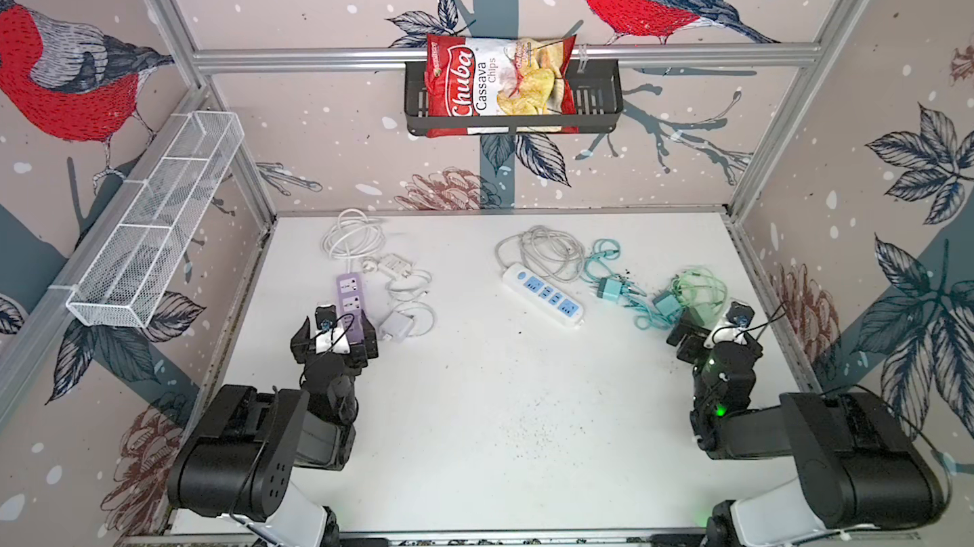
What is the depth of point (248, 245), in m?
1.233
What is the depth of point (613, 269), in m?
1.133
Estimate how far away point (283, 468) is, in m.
0.486
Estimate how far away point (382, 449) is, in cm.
87.7
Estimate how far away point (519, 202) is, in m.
1.273
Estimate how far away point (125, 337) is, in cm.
79.3
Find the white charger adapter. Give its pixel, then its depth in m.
(395, 263), 1.111 m
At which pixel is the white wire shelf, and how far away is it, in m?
(127, 277), 0.721 m
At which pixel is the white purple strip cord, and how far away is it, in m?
(359, 237), 1.191 m
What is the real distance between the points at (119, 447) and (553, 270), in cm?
86.0
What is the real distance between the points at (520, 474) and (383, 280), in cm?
50.6
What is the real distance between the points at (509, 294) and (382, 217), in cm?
38.9
